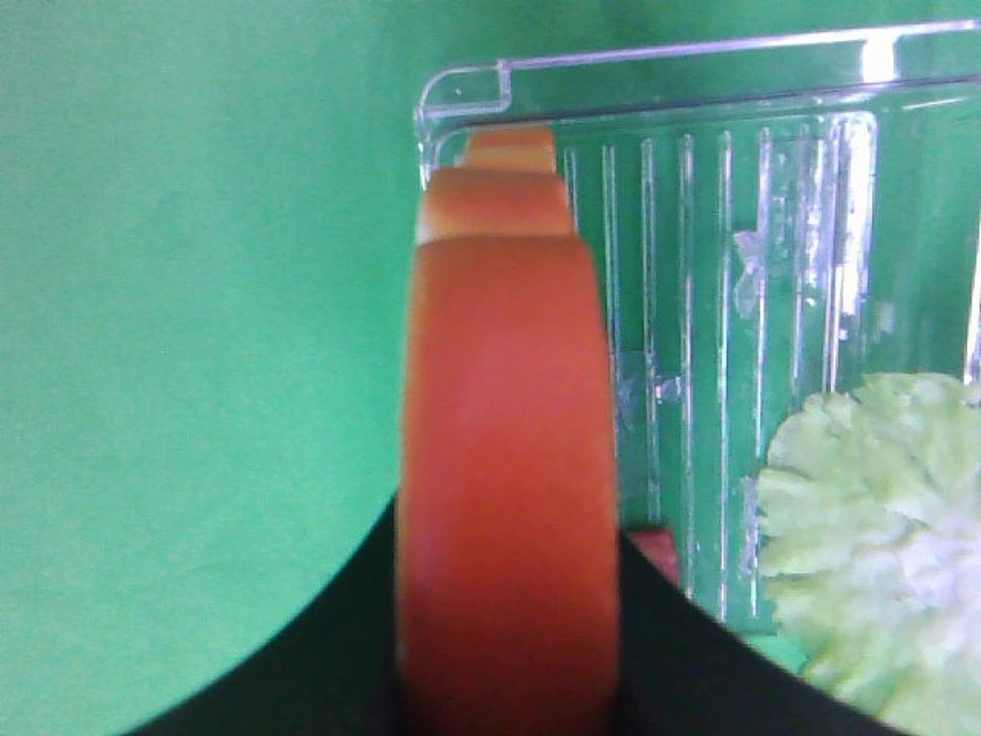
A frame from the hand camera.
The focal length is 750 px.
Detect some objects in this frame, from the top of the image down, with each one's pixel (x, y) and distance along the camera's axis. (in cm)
clear plastic container: [773, 223]; 22.4 cm
pale green lettuce: [869, 499]; 21.6 cm

